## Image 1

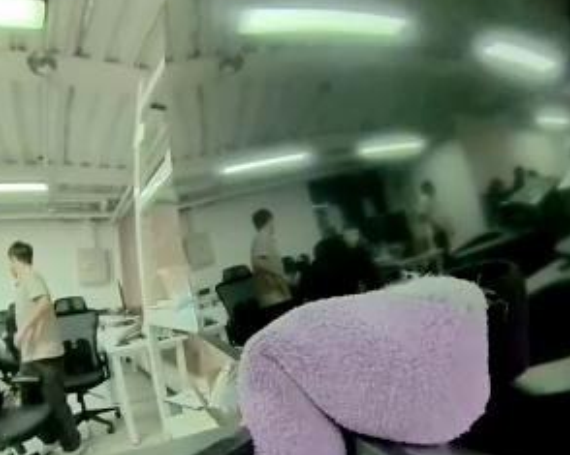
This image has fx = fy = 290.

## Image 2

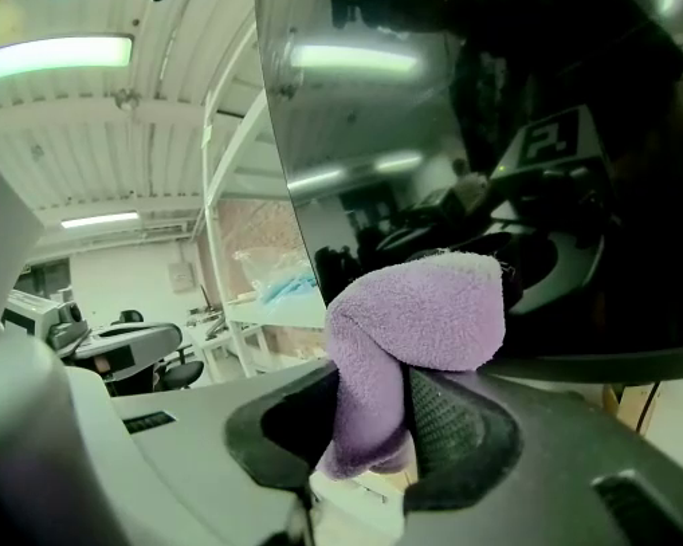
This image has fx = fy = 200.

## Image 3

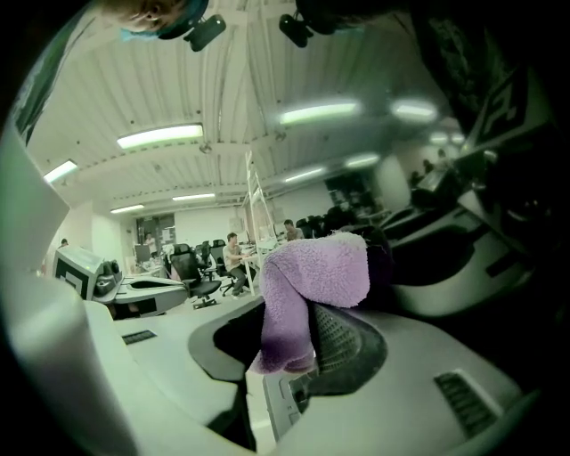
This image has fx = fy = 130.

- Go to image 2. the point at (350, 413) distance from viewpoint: 10 centimetres
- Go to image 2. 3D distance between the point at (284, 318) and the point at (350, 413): 28 centimetres
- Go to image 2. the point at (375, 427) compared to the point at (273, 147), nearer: The point at (375, 427)
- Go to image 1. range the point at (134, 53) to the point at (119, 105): 80 centimetres
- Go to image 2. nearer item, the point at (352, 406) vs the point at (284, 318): The point at (352, 406)
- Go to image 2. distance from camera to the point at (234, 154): 51 centimetres
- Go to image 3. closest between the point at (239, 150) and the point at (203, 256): The point at (239, 150)
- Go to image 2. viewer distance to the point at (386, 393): 9 centimetres
